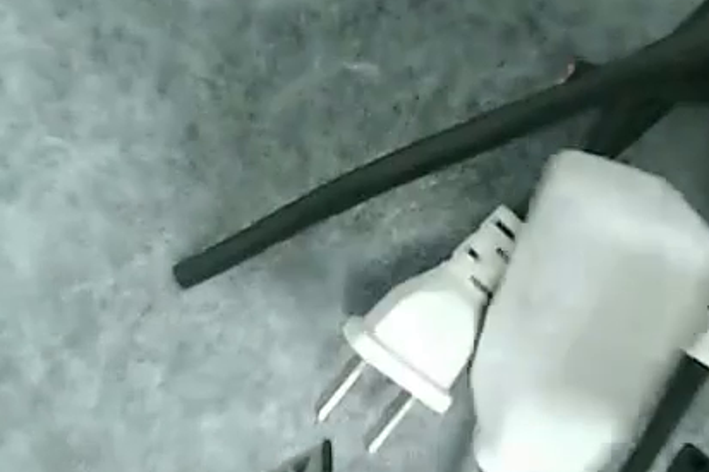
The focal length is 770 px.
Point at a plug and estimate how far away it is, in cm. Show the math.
Pixel: (421, 332)
Edges: (377, 303), (475, 345)
Apparent span = sqrt((475 - 377)**2 + (345 - 303)**2) = 107 px
True span ~ 2.0 cm
Depth = focal length * true span / apparent span = 770 * 2.0 / 107 = 14.4 cm
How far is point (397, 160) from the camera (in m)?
0.145
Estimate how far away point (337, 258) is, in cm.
15.5
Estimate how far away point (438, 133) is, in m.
0.147
